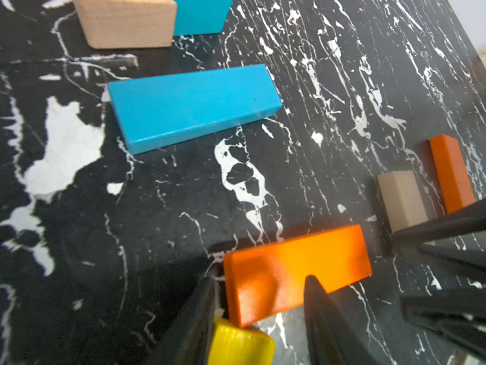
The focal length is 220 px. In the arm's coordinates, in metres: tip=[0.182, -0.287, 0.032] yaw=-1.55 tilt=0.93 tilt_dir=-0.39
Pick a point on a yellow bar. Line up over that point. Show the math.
Yellow bar: pixel (242, 343)
Going straight down, the gripper lands at: (254, 285)
Error right in the picture ≈ -0.005 m
Error up in the picture ≈ -0.021 m
Picture right, in the arm's axes = (cos(yaw), sin(yaw)) = (cos(-1.55), sin(-1.55)) = (0.021, -1.000)
Picture up, in the arm's axes = (-sin(yaw), cos(yaw)) = (1.000, 0.021)
Move = error right * picture right + error up * picture up = -0.005 * (0.021, -1.000) + (-0.021) * (1.000, 0.021) = (-0.021, 0.005) m
Target = tip + move = (0.182, -0.287) + (-0.021, 0.005) = (0.161, -0.282) m
Distance to move = sqrt((-0.021)^2 + 0.005^2) = 0.022 m
Lined up to begin with (within 0.02 m)? 0.022 >= 0.02, so no
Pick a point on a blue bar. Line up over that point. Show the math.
Blue bar: pixel (190, 106)
Going straight down, the gripper lands at: (254, 285)
Error right in the picture ≈ -0.036 m
Error up in the picture ≈ 0.078 m
Picture right, in the arm's axes = (cos(yaw), sin(yaw)) = (cos(-1.55), sin(-1.55)) = (0.021, -1.000)
Picture up, in the arm's axes = (-sin(yaw), cos(yaw)) = (1.000, 0.021)
Move = error right * picture right + error up * picture up = -0.036 * (0.021, -1.000) + 0.078 * (1.000, 0.021) = (0.077, 0.038) m
Target = tip + move = (0.182, -0.287) + (0.077, 0.038) = (0.259, -0.249) m
Distance to move = sqrt(0.077^2 + 0.038^2) = 0.086 m
Lined up to begin with (within 0.02 m)? 0.086 >= 0.02, so no
